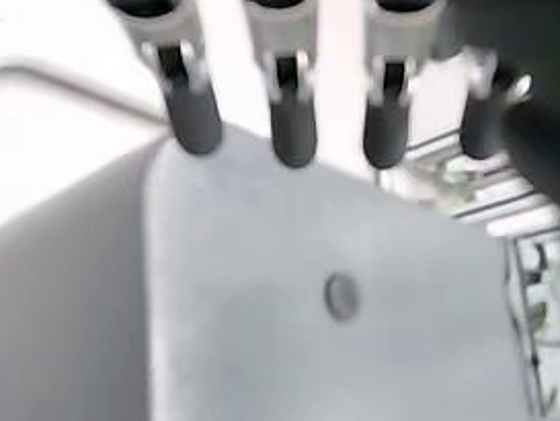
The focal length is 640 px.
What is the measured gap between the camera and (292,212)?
10.70 inches

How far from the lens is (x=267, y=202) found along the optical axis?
26.3cm

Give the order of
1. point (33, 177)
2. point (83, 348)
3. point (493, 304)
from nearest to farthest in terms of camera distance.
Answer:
1. point (83, 348)
2. point (493, 304)
3. point (33, 177)

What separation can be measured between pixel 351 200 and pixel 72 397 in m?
0.148

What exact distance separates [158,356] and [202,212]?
5.7cm

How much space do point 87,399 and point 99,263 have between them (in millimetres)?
46

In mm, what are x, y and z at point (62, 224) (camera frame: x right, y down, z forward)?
(-80, 7, 258)

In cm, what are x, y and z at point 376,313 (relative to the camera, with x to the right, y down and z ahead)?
(4.4, 4.6, 29.0)

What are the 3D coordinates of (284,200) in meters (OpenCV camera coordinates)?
(0.002, -0.003, 0.270)

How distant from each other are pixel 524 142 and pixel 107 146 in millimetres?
717

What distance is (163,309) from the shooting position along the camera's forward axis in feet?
0.686

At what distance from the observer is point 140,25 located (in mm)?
126

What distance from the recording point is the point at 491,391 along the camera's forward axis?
1.124ft

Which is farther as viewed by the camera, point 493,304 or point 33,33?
point 33,33

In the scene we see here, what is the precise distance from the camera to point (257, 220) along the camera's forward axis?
0.836 feet

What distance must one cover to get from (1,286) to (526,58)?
26.3 cm

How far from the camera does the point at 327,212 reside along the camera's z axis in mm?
288

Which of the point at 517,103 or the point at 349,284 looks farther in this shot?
the point at 349,284

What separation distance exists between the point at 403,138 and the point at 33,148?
1.928ft

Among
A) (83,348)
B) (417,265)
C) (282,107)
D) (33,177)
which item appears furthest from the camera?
(33,177)

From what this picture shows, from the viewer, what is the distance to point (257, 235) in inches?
9.92

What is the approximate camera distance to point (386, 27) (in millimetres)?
129

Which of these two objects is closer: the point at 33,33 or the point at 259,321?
the point at 259,321
